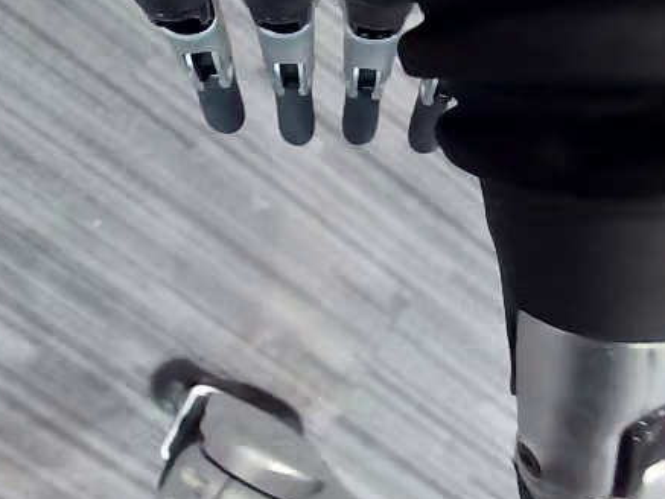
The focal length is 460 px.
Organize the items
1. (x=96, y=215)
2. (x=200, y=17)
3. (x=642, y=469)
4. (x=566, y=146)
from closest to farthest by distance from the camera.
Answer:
(x=566, y=146)
(x=642, y=469)
(x=200, y=17)
(x=96, y=215)

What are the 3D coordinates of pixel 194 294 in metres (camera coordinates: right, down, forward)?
(-0.171, 0.055, 0.569)

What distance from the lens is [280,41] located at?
5.54 inches

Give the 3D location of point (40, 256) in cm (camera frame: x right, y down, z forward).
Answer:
(-34.6, 0.8, 54.9)

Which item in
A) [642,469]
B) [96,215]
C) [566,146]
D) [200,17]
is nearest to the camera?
[566,146]

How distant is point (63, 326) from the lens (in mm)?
555

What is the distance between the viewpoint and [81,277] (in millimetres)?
554

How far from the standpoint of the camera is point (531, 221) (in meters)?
0.07

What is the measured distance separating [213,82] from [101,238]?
468mm

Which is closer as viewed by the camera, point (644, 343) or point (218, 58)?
point (644, 343)

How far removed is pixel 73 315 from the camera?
555mm

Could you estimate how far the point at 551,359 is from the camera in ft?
0.28

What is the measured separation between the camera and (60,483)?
56.3 cm

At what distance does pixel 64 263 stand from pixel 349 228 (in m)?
0.35

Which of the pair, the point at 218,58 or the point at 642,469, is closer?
the point at 642,469

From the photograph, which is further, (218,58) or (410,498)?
(410,498)

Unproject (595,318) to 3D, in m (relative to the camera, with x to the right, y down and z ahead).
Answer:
(0.043, 0.011, 0.075)

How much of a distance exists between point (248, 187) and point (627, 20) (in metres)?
0.54

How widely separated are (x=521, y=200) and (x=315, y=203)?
0.51 meters

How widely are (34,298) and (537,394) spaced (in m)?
0.61

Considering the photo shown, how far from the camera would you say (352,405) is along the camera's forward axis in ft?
2.00

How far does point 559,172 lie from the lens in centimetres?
6.3

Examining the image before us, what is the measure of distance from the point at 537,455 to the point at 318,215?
1.624 feet
